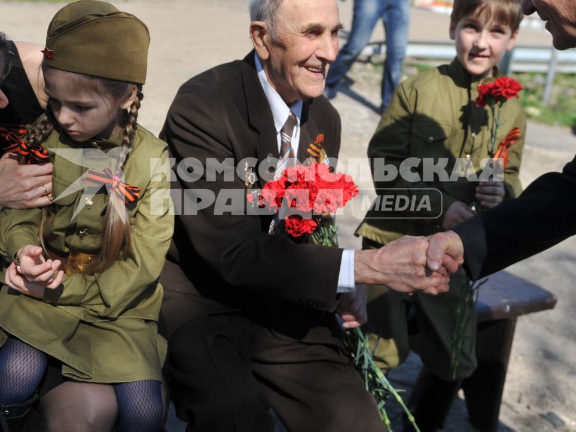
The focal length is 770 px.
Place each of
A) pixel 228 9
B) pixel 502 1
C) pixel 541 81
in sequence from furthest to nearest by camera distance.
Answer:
pixel 228 9 > pixel 541 81 > pixel 502 1

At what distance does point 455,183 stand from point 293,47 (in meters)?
1.04

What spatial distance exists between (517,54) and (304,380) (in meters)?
10.5

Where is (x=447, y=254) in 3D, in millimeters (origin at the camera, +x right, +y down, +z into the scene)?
(529, 127, 2569)

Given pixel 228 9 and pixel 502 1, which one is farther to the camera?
pixel 228 9

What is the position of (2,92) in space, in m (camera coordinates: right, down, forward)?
(-0.91, -0.40, 2.43)

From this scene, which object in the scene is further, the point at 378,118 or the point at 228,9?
the point at 228,9

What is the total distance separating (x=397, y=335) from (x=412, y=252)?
655 millimetres

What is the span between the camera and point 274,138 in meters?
2.69

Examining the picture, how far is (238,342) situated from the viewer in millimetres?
2591

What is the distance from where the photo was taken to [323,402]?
2495 millimetres

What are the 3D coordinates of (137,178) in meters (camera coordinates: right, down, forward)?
(-0.45, -0.11, 2.28)

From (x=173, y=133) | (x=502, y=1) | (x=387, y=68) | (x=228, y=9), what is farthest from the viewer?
(x=228, y=9)

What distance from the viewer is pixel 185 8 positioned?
54.8 feet

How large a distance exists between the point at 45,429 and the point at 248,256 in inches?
30.9

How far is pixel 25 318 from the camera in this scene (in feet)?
7.09

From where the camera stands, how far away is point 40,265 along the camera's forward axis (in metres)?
2.03

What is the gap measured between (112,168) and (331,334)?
0.99 meters

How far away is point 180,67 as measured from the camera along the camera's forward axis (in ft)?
31.5

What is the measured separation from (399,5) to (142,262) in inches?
269

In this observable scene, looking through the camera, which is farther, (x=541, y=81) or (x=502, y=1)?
(x=541, y=81)

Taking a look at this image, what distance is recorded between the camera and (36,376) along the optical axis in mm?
2172

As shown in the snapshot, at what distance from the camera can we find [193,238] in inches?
99.2
